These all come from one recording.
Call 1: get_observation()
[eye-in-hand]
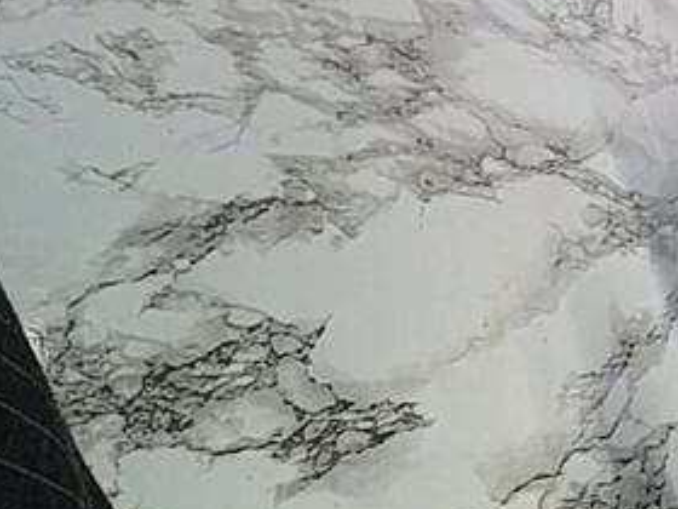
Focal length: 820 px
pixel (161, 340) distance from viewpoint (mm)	281
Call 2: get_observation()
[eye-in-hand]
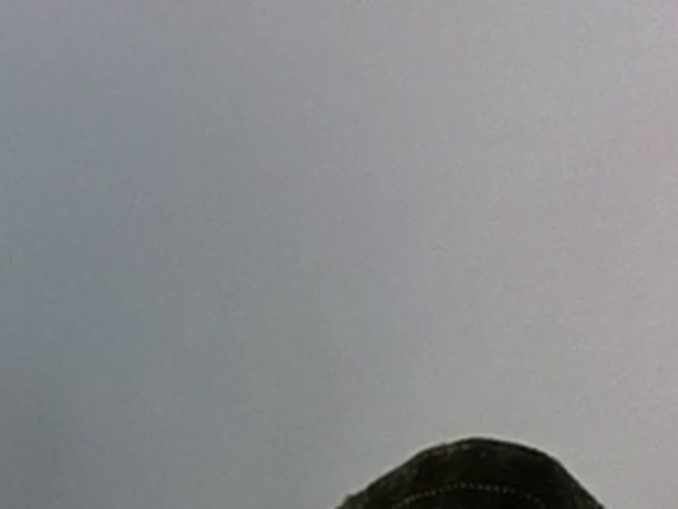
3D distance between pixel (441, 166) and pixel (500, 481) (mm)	285
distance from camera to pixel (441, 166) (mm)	380
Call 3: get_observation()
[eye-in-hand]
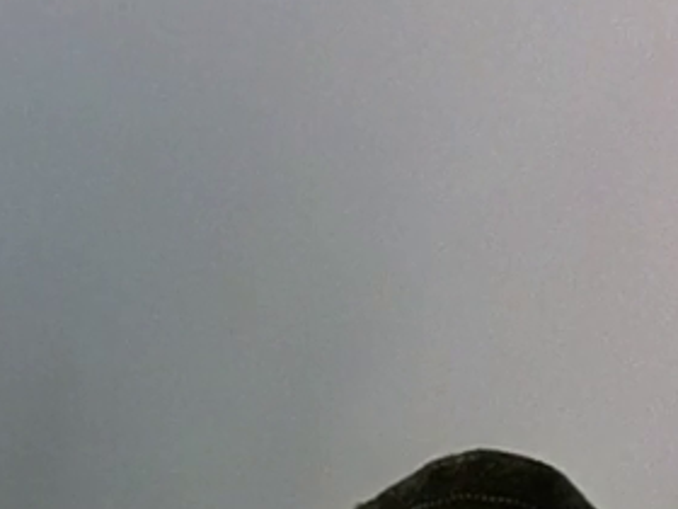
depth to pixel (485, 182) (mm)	387
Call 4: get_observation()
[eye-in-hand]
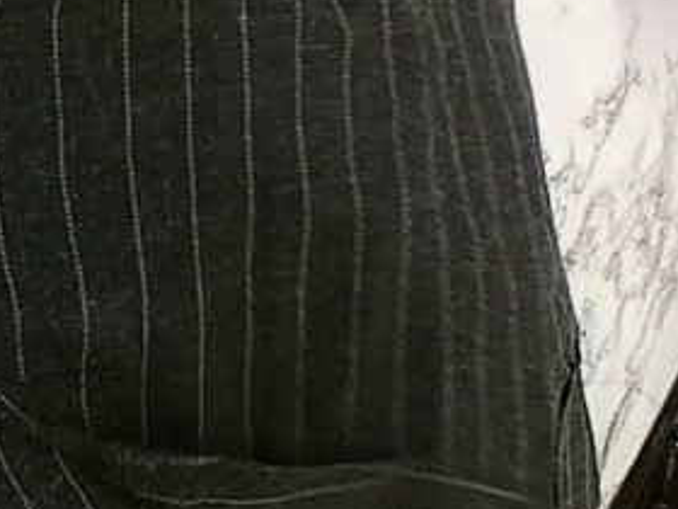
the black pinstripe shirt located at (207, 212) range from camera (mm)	148
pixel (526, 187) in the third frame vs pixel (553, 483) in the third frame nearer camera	pixel (553, 483) in the third frame
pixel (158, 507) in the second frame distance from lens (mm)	387
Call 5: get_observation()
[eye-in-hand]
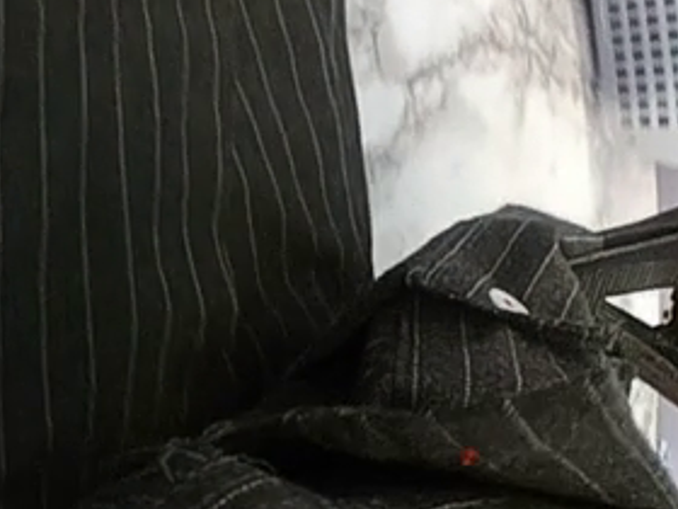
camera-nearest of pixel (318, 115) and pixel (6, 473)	pixel (6, 473)
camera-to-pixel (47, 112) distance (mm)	179
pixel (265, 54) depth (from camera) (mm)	238
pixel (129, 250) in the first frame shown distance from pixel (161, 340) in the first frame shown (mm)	36
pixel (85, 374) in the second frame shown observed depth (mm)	338
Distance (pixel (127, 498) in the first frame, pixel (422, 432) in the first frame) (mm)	120
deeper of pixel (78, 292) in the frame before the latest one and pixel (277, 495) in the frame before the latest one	pixel (277, 495) in the frame before the latest one
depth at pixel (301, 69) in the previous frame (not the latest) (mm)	165
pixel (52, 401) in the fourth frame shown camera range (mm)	130
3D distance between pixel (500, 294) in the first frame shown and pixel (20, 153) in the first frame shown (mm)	212
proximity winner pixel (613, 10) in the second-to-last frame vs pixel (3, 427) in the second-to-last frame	pixel (3, 427) in the second-to-last frame
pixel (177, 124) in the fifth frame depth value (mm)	213
